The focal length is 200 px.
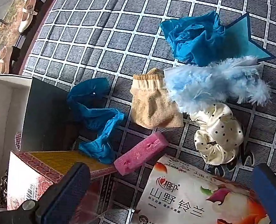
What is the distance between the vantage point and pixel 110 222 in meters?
0.284

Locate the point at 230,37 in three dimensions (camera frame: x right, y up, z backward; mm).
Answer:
(139, 118, -262)

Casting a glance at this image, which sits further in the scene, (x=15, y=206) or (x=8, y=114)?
(x=8, y=114)

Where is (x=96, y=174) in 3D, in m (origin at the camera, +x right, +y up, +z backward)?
(-0.051, -0.073, -0.219)

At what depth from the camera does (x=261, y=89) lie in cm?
19.8

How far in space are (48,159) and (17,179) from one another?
0.046 m

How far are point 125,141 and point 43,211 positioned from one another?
8.83 inches

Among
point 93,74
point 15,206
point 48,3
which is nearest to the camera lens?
point 15,206

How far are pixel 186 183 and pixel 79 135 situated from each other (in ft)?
0.666

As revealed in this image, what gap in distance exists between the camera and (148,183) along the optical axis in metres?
0.210

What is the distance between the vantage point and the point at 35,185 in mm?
158

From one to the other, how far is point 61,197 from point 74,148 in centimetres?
25.2

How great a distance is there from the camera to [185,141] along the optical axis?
0.865 feet

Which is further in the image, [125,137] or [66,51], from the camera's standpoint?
[66,51]

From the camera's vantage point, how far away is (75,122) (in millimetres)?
328

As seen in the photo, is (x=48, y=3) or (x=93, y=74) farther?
(x=48, y=3)

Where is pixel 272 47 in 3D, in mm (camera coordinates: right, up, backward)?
(203, 101, -236)

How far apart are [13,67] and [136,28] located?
40.36 inches

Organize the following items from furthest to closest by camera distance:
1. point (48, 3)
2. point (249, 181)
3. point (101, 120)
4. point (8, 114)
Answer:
point (48, 3) > point (8, 114) > point (101, 120) > point (249, 181)

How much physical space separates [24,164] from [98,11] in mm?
311

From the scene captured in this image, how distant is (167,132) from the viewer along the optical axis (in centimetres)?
27.4

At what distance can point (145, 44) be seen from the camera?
1.001 feet

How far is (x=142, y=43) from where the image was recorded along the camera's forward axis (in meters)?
0.307
